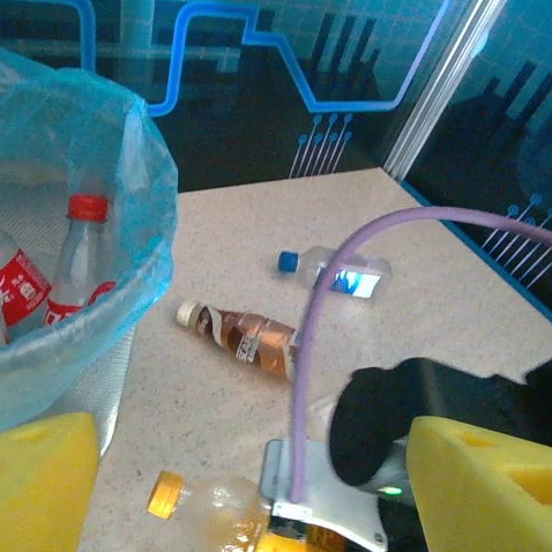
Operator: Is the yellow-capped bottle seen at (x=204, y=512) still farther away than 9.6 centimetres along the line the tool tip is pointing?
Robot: Yes.
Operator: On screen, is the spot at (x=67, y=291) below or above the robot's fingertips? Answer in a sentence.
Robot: The spot at (x=67, y=291) appears above the robot's fingertips in the photo.
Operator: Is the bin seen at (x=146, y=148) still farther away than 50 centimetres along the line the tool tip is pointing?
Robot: No.
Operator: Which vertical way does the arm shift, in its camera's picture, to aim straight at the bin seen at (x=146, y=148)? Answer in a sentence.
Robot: From the wrist cam's viewpoint, getting the tool on the bin seen at (x=146, y=148) means going up.
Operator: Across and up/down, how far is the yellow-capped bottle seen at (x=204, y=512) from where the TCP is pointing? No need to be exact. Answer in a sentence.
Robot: The alignment correction needed for the yellow-capped bottle seen at (x=204, y=512) in the gripper's own frame is 4 centimetres left and 32 centimetres down.
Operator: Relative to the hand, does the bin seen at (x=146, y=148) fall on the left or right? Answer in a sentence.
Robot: To center on the bin seen at (x=146, y=148), the arm must translate left.
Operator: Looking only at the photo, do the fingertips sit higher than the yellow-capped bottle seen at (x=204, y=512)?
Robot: Yes.
